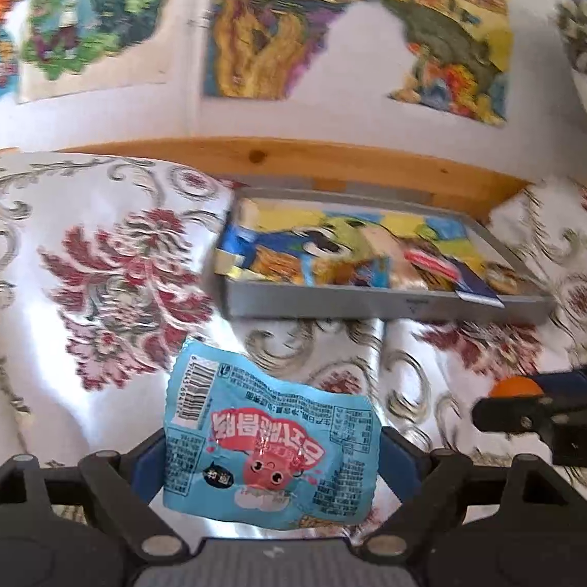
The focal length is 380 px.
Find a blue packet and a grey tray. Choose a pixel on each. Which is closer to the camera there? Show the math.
Blue packet: pixel (259, 450), depth ≈ 13.6 cm
Grey tray: pixel (247, 298), depth ≈ 33.2 cm
Depths: 13.6 < 33.2
Closer: blue packet
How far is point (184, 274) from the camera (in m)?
0.331
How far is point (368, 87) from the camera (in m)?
0.504
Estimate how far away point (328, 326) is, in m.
0.357
